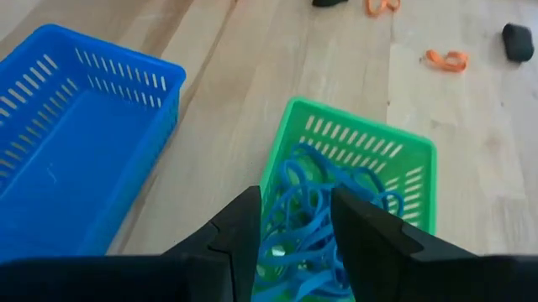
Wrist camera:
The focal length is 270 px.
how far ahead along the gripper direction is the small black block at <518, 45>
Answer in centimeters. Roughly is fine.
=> 26 centimeters
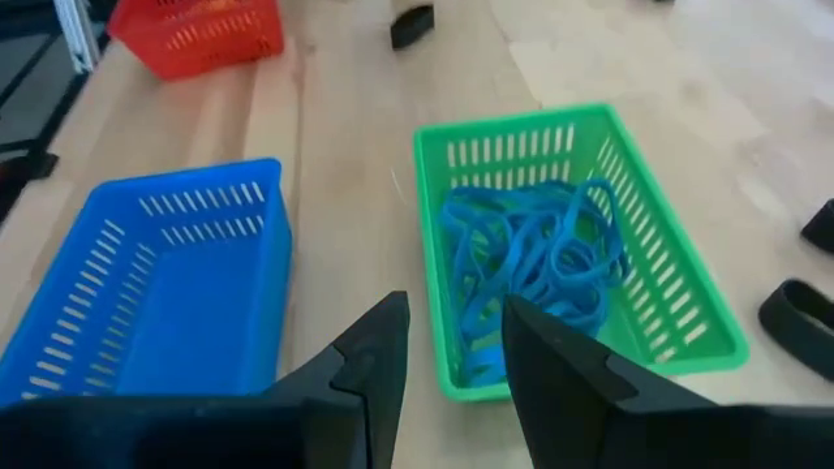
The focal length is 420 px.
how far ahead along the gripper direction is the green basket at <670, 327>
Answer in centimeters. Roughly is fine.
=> 6 centimeters
